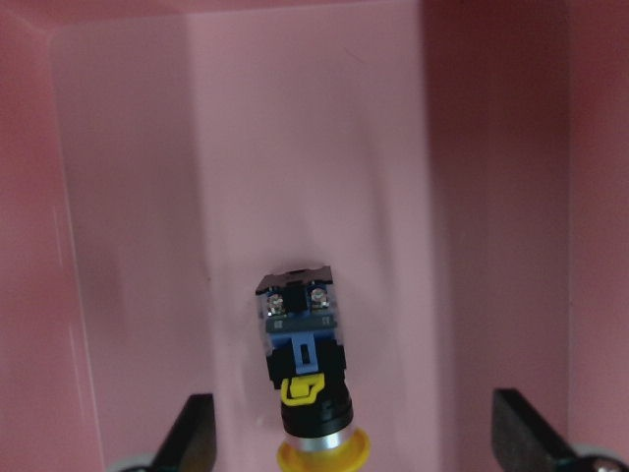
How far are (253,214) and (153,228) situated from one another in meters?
0.043

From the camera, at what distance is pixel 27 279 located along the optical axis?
17.1cm

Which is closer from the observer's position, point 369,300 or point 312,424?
point 312,424

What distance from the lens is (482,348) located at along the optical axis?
0.202m

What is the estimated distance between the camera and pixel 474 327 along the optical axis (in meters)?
0.201

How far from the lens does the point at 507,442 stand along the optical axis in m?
0.133

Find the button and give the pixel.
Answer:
[300,374]

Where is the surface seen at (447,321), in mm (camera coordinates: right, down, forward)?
(58, 37, 200)

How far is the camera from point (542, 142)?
0.631 ft

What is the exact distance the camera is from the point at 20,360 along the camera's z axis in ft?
0.539

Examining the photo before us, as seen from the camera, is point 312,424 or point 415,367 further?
point 415,367

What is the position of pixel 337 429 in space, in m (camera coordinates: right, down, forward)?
(0.008, 0.073, 0.174)

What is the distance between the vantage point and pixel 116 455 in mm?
204

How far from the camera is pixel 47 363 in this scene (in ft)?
0.586

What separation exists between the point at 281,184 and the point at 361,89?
2.03 inches

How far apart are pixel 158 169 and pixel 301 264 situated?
2.85 inches

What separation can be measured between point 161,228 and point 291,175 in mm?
60
